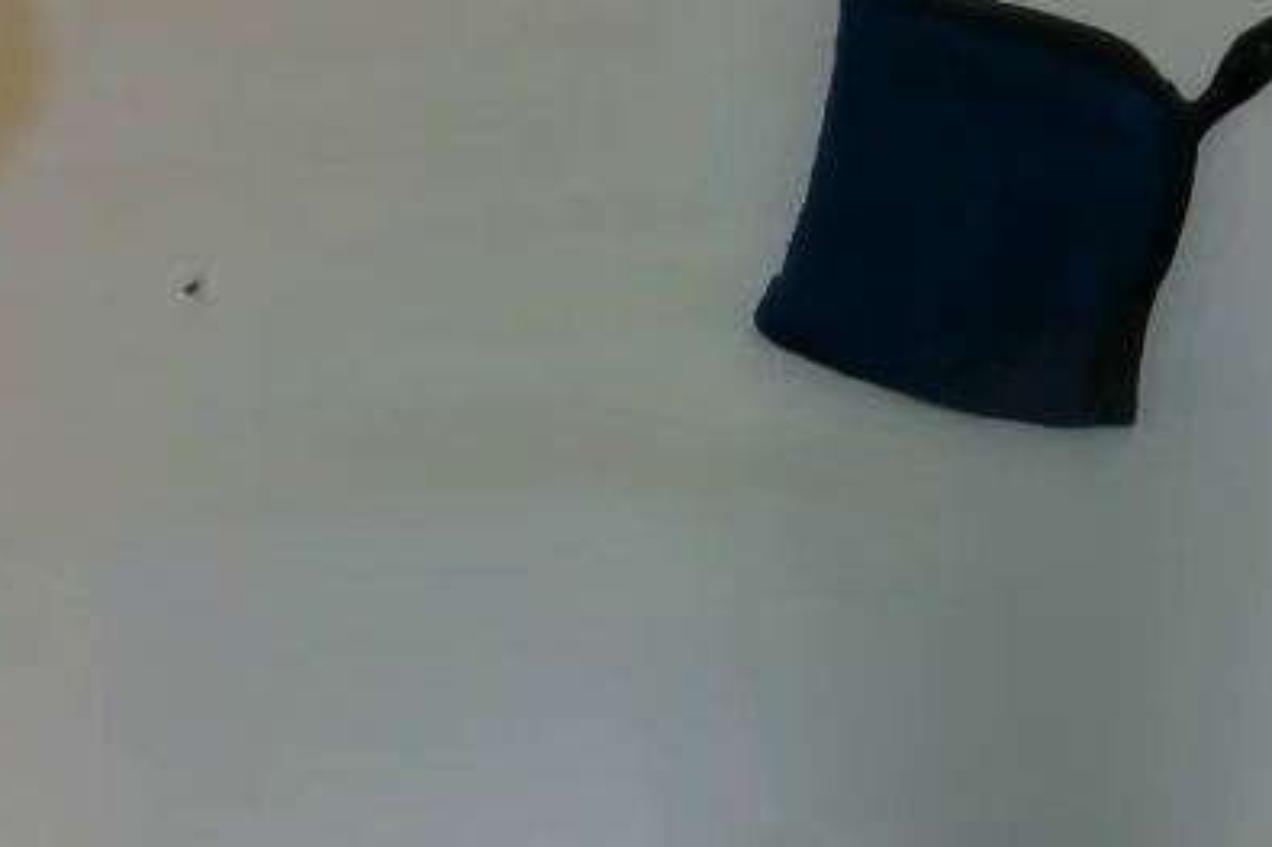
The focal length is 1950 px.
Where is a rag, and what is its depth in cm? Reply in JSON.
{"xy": [993, 201], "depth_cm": 55.2}
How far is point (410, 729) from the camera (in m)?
0.51
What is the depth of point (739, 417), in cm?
53.5
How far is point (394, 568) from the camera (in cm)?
52.0
